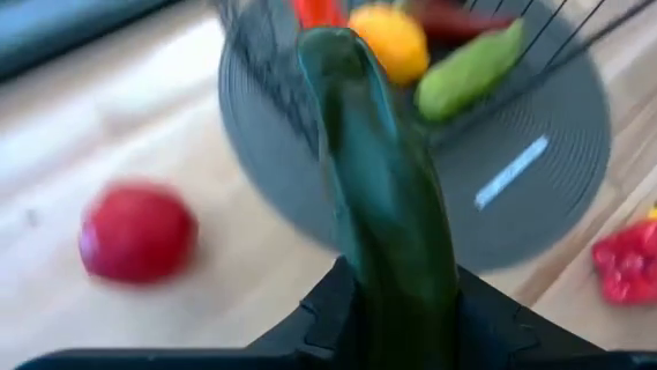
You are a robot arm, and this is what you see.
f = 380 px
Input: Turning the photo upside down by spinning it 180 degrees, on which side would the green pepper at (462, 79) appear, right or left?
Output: left
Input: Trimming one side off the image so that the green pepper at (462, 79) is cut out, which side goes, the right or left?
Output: right
